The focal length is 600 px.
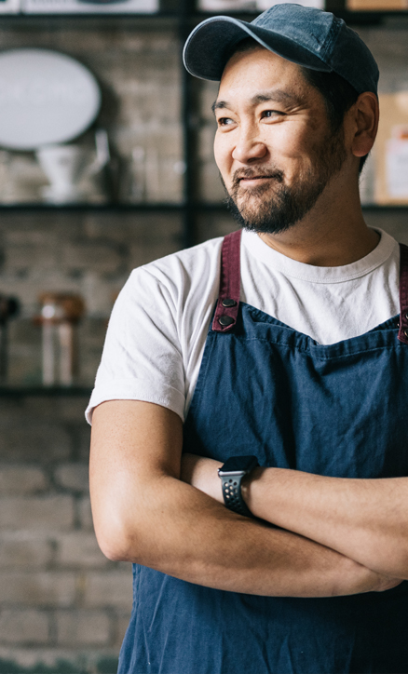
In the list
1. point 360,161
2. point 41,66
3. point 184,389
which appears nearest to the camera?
point 184,389

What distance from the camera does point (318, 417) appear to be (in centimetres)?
103

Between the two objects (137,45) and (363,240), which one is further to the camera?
(137,45)

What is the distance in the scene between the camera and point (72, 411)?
7.98 feet

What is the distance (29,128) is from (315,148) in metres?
1.62

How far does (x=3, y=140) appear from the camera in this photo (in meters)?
2.37

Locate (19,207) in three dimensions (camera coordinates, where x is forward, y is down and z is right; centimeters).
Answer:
(227, -49, -70)

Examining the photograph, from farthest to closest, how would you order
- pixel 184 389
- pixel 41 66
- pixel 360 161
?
pixel 41 66 → pixel 360 161 → pixel 184 389

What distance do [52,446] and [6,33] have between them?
1.66 metres

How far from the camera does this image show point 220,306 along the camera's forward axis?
1.09 m

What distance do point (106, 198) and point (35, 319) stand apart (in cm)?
53

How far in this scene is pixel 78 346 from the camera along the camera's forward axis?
238cm

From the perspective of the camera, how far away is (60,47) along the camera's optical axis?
2.41 metres

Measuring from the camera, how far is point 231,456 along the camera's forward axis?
3.34 ft

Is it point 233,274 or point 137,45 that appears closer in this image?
point 233,274

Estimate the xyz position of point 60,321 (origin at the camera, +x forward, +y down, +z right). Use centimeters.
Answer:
(224, -6, -53)

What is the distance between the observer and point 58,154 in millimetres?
2234

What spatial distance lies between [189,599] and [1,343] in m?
1.60

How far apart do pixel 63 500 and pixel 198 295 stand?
163 centimetres

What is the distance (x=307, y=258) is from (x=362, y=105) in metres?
0.32

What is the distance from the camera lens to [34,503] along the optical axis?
7.98 feet

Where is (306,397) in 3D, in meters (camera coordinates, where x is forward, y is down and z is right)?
(1.04, 0.10, 0.18)

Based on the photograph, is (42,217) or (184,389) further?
(42,217)
